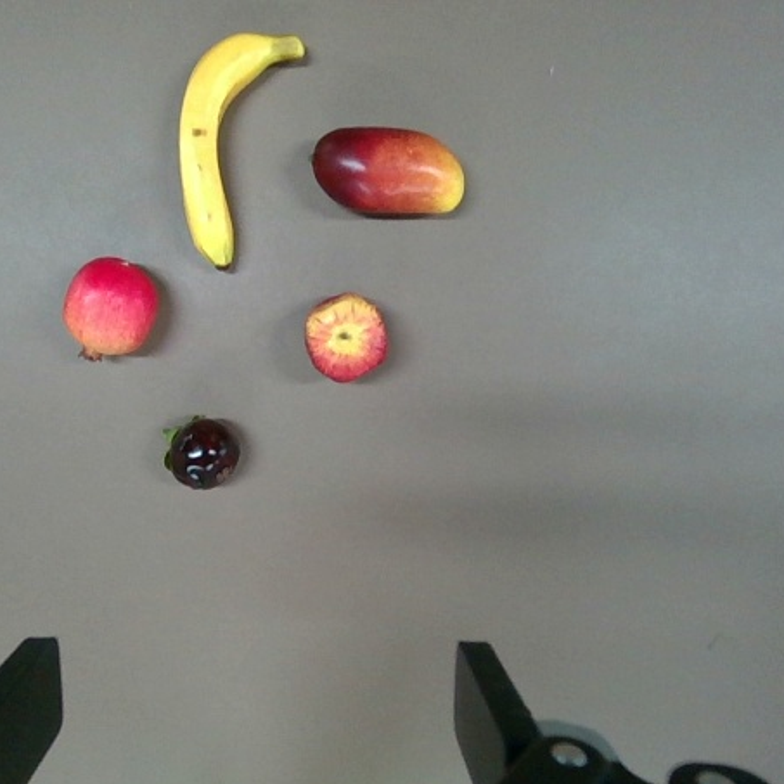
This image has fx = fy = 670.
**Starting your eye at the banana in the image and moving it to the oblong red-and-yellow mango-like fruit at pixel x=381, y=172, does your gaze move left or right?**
Right

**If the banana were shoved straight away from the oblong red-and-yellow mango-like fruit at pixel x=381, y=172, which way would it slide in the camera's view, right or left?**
Left

